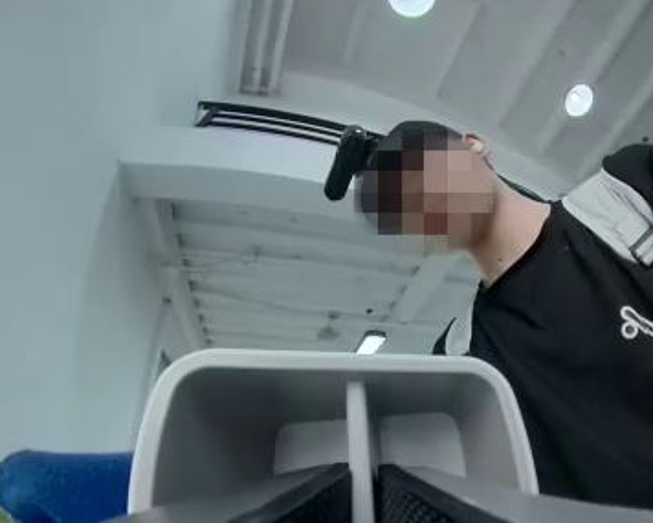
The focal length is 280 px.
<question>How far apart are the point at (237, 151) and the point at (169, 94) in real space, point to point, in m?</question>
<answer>Around 0.693 m.</answer>
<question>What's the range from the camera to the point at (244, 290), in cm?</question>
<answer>Maybe 222.5 cm.</answer>
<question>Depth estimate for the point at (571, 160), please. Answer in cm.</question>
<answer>364.5 cm, roughly.</answer>
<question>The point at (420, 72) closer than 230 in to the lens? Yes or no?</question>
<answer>Yes</answer>
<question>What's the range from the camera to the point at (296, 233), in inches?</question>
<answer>74.1 in from the camera.</answer>
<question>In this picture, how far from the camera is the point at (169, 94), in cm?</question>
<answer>The point at (169, 94) sits about 153.4 cm away.</answer>
